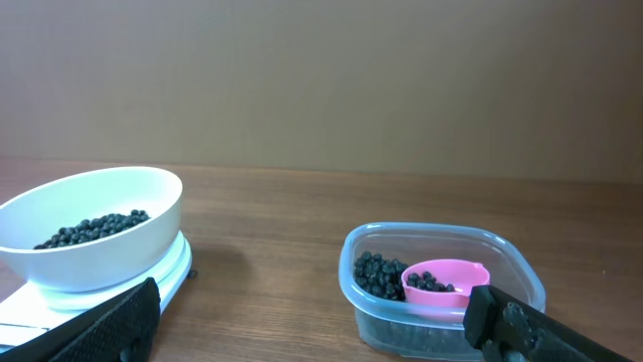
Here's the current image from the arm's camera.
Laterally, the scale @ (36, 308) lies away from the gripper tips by 10.3in left.
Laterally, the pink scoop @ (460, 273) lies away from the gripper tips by 5.4in right.
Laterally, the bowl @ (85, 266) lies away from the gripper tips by 7.6in left.
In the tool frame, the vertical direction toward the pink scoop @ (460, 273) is down.
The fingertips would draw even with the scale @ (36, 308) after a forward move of 5.9in.
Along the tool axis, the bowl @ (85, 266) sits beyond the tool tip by 5.5in.
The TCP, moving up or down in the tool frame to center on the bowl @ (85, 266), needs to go 4.1in down.
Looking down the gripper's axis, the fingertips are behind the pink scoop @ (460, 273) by 7.0in.
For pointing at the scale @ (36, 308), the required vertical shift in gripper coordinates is down.
